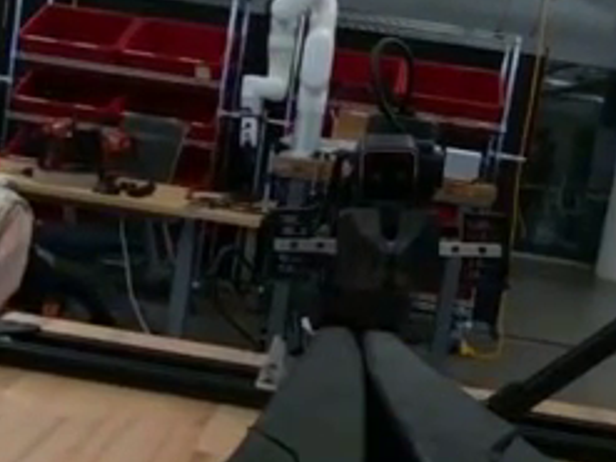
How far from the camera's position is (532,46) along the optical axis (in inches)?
192.58

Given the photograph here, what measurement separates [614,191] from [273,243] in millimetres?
4803

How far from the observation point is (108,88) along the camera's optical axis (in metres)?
4.071

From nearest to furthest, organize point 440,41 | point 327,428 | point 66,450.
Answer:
point 327,428 → point 66,450 → point 440,41

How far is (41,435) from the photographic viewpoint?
63.1 centimetres

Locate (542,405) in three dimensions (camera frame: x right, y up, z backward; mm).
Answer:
(244, -182, -838)

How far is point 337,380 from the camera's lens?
3.50 inches

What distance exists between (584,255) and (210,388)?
4.674 metres

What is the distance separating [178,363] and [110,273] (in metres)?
2.716

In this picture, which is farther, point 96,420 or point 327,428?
point 96,420

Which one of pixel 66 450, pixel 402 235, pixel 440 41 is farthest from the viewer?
pixel 440 41

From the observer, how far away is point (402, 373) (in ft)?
0.302

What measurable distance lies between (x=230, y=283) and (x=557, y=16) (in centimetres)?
274.7

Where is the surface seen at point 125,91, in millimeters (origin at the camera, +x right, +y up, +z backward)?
(-915, 701, -4059)

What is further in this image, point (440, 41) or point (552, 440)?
point (440, 41)

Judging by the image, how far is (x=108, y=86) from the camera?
13.357 feet

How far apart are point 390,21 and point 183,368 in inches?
167.60

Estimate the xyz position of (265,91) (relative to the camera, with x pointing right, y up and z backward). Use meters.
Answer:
(-0.152, 0.499, -2.896)

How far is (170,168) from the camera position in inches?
136.13

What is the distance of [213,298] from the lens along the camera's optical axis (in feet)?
11.608

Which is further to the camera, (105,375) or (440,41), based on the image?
(440,41)

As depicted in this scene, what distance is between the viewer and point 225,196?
10.457 feet

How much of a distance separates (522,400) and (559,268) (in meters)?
4.686
